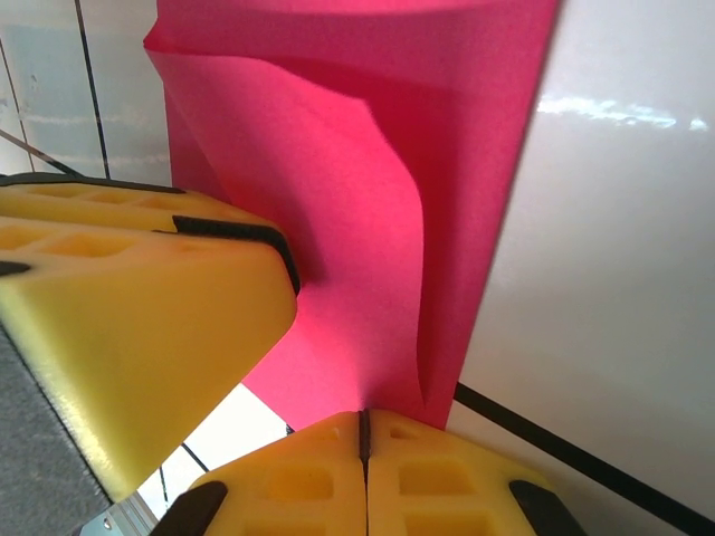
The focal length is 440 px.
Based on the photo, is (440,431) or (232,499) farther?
(440,431)

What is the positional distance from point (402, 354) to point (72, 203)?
0.07 m

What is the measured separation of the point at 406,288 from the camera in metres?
0.08

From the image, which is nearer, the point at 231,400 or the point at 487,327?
the point at 487,327

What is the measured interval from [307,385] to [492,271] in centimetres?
5.9

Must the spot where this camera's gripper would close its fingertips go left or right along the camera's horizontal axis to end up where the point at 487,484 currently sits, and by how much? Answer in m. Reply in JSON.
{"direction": "right", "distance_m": 0.016}

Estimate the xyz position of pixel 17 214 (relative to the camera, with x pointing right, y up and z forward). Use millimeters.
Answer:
(-66, 11, 85)

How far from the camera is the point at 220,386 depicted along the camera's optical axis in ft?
0.23

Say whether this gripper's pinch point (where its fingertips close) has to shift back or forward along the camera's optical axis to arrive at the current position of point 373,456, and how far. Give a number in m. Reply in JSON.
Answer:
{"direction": "back", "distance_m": 0.023}

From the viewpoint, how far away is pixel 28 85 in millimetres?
186

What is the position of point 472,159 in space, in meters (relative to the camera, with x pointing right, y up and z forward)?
(0.016, 0.016, 0.061)

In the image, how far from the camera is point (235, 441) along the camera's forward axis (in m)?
0.15

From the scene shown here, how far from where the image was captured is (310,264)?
92 mm

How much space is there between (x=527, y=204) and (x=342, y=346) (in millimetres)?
49

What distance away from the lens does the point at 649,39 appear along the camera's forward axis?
4.5 centimetres

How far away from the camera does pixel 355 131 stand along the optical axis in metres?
0.07

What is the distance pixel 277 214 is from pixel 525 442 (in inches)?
2.50

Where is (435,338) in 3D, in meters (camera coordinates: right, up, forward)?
(0.013, -0.011, 0.076)

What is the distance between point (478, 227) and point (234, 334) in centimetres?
4.1

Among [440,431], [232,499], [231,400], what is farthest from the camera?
[231,400]

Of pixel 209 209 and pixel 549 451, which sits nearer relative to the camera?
pixel 549 451

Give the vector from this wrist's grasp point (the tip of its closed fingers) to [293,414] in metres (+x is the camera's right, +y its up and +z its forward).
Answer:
(-0.019, -0.003, 0.023)

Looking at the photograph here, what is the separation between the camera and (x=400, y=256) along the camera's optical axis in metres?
0.07

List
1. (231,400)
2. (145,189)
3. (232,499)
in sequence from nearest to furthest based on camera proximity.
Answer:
(232,499) < (145,189) < (231,400)

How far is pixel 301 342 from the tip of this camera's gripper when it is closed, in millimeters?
26

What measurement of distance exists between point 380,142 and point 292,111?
0.068ft

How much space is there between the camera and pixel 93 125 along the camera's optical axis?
151 mm
